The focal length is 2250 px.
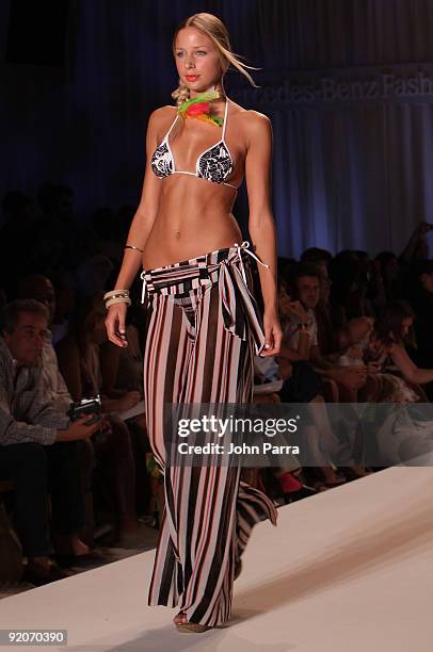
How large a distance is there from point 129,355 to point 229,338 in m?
2.97

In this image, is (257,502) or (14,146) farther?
(14,146)

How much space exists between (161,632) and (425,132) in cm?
852

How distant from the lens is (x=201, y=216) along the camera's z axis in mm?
3676

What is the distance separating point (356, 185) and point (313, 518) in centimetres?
657

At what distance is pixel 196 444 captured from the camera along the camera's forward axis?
11.9 feet

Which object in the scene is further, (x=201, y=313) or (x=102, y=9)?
(x=102, y=9)

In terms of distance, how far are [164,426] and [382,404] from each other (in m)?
4.56

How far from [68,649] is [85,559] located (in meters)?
1.95

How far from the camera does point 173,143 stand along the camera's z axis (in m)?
3.73

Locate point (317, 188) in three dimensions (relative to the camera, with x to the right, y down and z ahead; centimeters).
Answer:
(53, -72, 1174)

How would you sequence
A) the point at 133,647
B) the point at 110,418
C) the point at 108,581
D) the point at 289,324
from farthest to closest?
the point at 289,324
the point at 110,418
the point at 108,581
the point at 133,647

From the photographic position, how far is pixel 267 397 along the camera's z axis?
7084 mm

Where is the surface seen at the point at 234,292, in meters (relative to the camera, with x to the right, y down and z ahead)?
(0.03, -0.05, 3.65)

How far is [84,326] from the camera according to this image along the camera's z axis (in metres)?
6.19

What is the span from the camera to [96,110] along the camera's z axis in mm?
10506

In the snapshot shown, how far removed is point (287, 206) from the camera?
443 inches

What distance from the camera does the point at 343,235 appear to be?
38.4 ft

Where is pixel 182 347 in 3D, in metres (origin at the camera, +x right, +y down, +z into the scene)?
(-0.06, 0.04, 3.70)

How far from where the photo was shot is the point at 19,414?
17.7ft

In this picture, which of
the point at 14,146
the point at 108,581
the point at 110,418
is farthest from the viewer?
the point at 14,146

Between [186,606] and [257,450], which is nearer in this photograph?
[186,606]

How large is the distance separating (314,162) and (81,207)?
1707 millimetres
